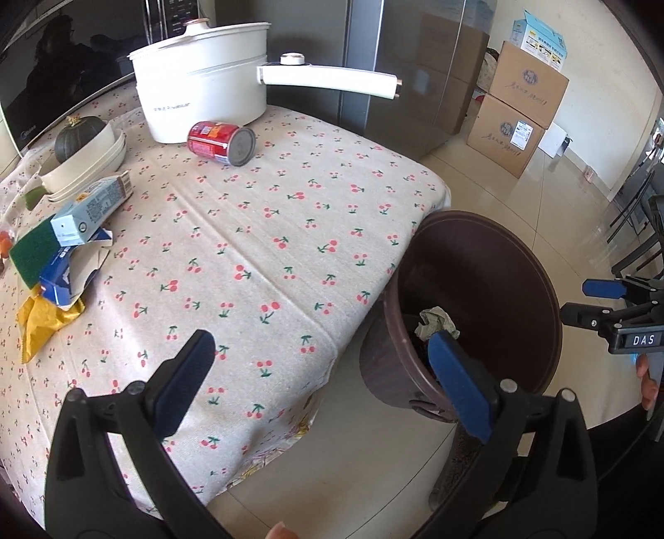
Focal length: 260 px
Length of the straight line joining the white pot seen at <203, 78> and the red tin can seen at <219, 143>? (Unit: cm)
10.9 cm
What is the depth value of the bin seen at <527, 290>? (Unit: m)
0.276 m
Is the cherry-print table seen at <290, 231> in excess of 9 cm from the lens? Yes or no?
Yes
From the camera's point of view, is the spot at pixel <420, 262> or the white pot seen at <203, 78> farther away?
The spot at pixel <420, 262>
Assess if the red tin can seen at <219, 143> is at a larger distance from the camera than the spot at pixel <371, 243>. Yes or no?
Yes
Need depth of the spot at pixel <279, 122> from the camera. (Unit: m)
0.368 m
